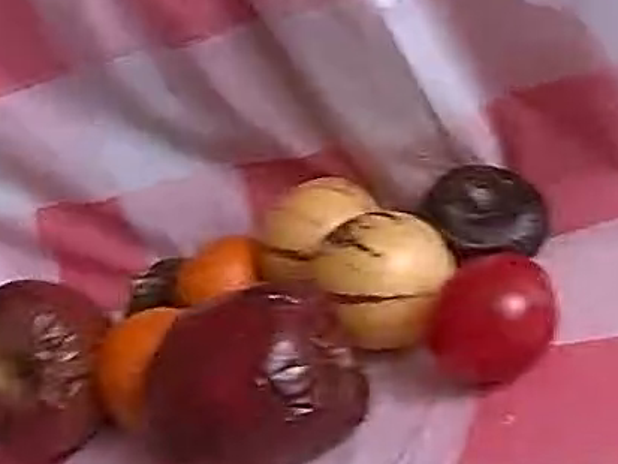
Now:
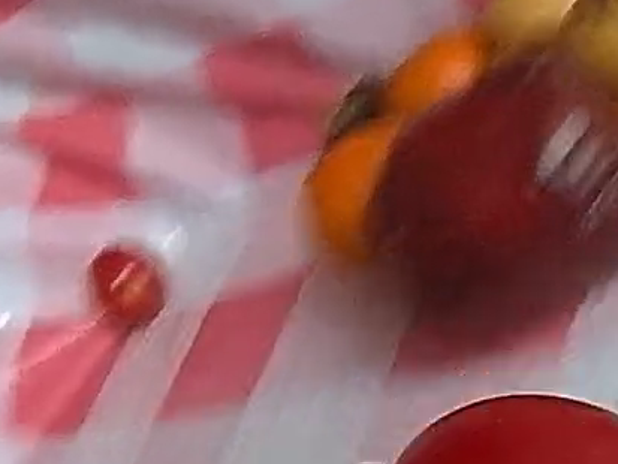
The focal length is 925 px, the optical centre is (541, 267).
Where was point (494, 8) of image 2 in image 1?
[269, 224]
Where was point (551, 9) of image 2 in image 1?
[307, 238]
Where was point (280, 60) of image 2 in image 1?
[100, 227]
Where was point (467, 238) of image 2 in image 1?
[204, 413]
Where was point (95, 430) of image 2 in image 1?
out of view
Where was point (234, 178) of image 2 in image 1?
hidden
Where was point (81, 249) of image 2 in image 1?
out of view
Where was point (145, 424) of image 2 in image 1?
out of view
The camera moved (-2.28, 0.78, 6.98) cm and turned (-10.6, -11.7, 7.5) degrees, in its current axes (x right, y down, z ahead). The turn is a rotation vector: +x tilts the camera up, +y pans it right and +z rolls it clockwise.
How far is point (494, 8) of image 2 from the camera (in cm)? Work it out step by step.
Same point in image 1: (269, 224)
Lens distortion: too large to triangulate
Estimated depth ≈ 24.8 cm
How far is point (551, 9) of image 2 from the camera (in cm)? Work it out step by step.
Same point in image 1: (307, 238)
Lens distortion: too large to triangulate
Estimated depth ≈ 23.7 cm
